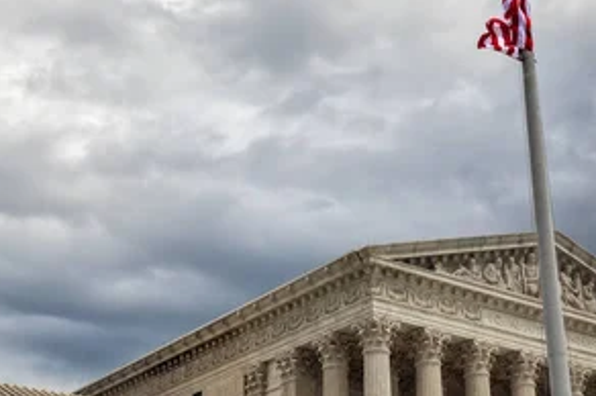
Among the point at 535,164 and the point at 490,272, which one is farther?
the point at 490,272

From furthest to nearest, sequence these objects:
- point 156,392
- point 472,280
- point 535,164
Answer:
point 156,392 > point 472,280 > point 535,164

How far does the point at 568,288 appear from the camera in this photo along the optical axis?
4747 cm

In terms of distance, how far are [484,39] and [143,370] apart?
3572 cm

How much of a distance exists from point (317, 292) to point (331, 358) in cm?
283

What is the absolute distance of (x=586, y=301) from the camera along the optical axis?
47962mm

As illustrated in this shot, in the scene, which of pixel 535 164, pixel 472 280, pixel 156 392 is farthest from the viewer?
pixel 156 392

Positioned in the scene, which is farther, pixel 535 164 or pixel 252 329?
pixel 252 329

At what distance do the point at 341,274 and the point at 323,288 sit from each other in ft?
4.86

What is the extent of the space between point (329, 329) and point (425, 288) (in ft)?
13.3

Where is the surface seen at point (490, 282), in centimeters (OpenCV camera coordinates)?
(785, 346, 4393)

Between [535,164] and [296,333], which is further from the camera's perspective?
[296,333]

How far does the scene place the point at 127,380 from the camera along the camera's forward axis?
181 feet

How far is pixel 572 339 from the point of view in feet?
152

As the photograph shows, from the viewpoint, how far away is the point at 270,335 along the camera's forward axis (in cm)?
4491

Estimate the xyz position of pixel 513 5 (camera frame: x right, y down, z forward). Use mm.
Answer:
(4331, -3881, 21866)

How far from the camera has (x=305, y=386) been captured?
43118 mm

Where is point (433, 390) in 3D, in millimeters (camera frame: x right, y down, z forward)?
(5096, 7257, 40355)

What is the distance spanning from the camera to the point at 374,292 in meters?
40.1

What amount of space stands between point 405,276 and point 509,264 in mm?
6260

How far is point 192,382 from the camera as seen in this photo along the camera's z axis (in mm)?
49977

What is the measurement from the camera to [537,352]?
44329mm

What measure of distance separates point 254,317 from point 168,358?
8.00m
